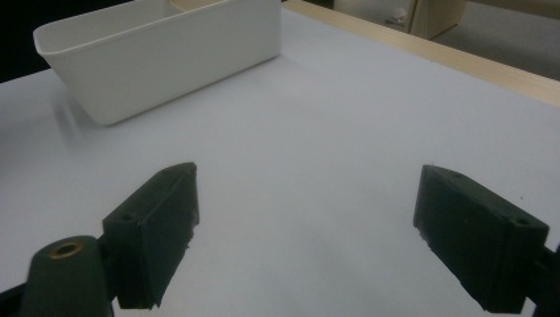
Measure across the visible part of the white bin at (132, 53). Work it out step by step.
Actual size: about 25.6 cm
Opposite edges: (61, 78), (279, 20)
Apparent size = sqrt((279 - 61)^2 + (78 - 20)^2) = 226 px
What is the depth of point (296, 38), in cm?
44.5
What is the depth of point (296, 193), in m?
0.245
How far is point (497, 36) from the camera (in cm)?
174.1
